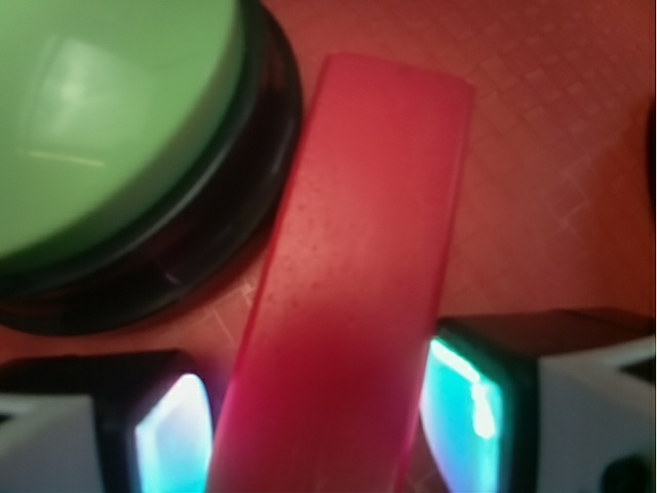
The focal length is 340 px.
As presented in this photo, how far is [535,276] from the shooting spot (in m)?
0.07

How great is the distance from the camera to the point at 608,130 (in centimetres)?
7.7

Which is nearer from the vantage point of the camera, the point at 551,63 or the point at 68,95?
the point at 68,95

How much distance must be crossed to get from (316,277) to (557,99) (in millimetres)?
77

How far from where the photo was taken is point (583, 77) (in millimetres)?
80

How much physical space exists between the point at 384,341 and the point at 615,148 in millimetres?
79

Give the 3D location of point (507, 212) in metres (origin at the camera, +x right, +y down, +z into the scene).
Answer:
(0.043, -0.009, 0.072)

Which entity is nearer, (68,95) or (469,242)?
(68,95)

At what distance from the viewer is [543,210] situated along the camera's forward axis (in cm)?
7.3

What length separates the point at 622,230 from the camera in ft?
0.24

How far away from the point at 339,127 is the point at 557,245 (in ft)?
0.18

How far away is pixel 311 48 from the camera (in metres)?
0.08

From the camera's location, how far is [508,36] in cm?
8.2

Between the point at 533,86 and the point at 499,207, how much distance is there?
35 millimetres

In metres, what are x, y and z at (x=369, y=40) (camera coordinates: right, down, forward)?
(0.014, -0.051, 0.079)

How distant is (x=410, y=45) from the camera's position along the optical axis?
0.08 m

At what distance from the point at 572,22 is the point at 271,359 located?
117 millimetres

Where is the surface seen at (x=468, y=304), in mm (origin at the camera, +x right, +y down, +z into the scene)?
(32, 11, 68)

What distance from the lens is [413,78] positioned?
0.198ft

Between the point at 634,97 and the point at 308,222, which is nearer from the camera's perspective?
the point at 308,222

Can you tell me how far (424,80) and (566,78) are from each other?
0.05m
